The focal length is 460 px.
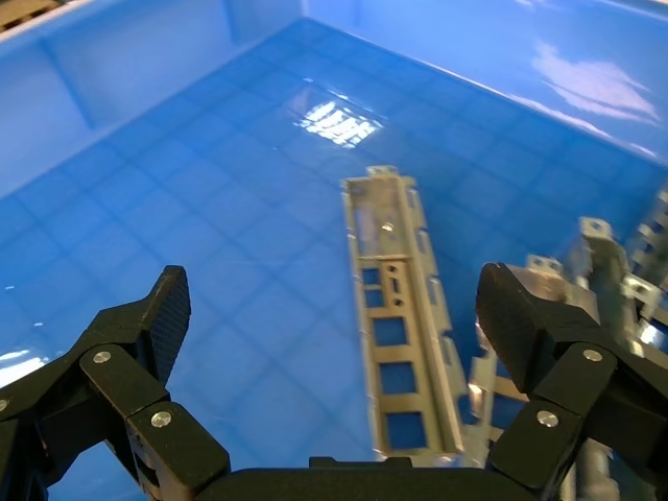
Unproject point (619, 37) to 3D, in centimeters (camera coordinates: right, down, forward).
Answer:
(14.4, -10.8, 23.9)

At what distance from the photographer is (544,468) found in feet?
0.245

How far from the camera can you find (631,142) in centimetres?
26.3

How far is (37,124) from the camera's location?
245 mm

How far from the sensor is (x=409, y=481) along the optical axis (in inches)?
2.67

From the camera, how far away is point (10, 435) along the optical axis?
7.9cm

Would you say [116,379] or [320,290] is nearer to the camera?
[116,379]

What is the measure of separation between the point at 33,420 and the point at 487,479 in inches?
3.42

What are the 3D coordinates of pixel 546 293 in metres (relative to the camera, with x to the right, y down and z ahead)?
(0.085, 0.018, 0.188)

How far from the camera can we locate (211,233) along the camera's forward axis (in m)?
0.234

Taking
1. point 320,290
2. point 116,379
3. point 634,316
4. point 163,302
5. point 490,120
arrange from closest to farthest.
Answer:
1. point 116,379
2. point 163,302
3. point 634,316
4. point 320,290
5. point 490,120

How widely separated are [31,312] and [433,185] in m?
0.213

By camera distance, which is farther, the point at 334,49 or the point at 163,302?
the point at 334,49

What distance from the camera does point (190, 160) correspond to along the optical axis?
0.872 feet

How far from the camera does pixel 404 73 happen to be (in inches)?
12.26

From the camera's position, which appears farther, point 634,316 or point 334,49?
point 334,49

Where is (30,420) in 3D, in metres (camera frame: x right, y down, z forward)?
(-0.062, 0.035, 0.088)

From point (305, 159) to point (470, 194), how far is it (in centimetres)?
9.4

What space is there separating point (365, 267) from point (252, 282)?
0.179 ft

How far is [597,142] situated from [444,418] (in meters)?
0.193

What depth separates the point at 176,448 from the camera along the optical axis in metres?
0.076

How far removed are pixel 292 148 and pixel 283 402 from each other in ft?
0.493

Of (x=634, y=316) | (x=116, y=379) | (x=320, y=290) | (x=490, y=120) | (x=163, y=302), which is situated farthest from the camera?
(x=490, y=120)
